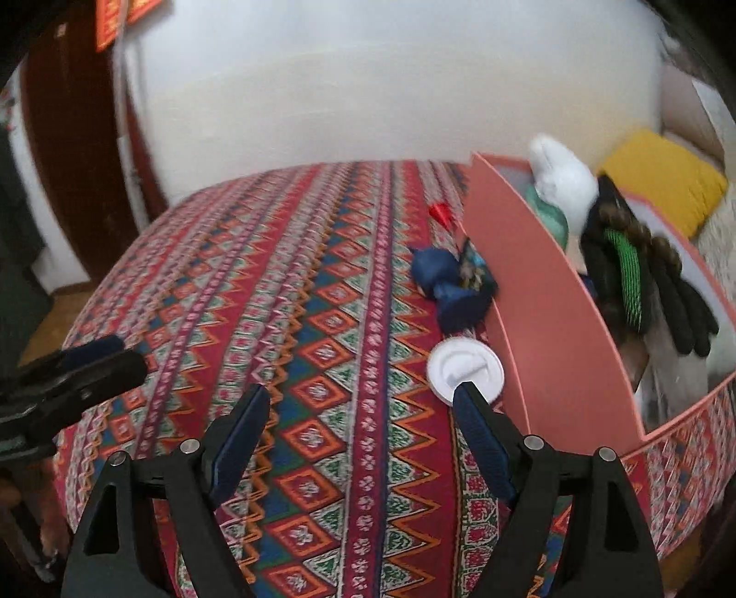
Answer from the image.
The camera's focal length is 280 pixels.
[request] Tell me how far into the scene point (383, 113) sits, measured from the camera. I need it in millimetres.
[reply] ~612 mm
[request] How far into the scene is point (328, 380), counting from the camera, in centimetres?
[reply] ~24.8 cm
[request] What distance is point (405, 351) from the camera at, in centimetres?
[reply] ~26.4 cm
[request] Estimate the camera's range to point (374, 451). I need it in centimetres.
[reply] ~20.3 cm
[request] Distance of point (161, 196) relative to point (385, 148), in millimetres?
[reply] ~820 mm
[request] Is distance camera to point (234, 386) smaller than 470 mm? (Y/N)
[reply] Y
